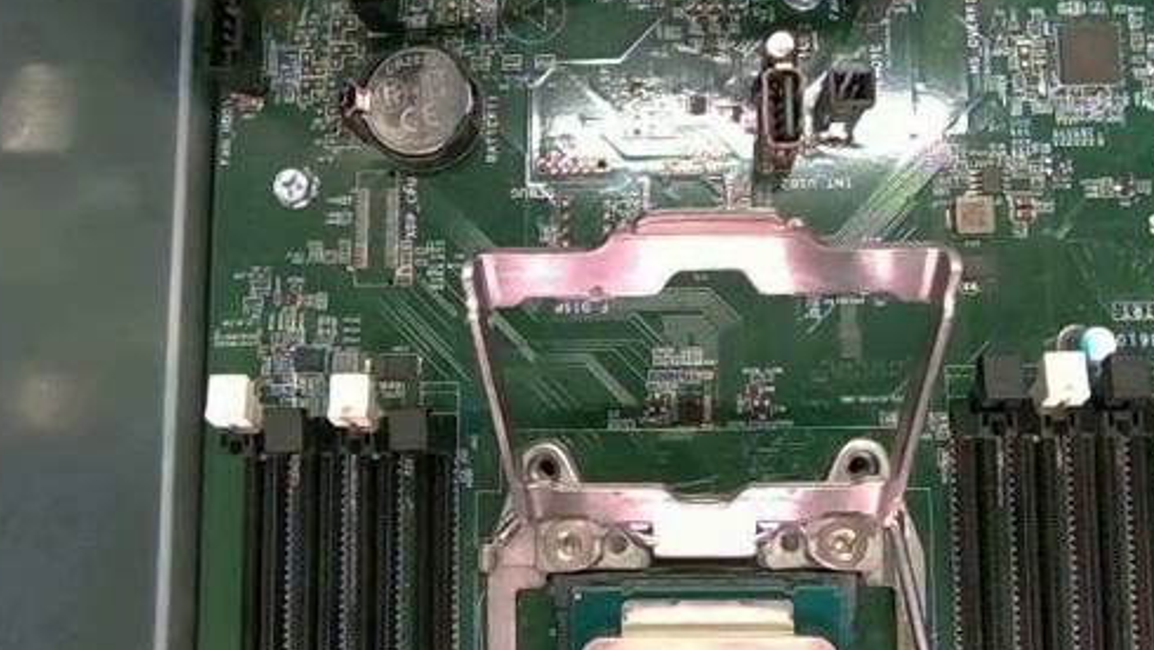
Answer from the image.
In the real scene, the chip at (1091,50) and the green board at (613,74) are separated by 8.7 centimeters, point to point.
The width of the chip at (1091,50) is 1.2 centimeters.
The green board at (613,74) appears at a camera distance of 17.3 centimeters.
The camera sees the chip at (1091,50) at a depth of 16.9 centimeters.
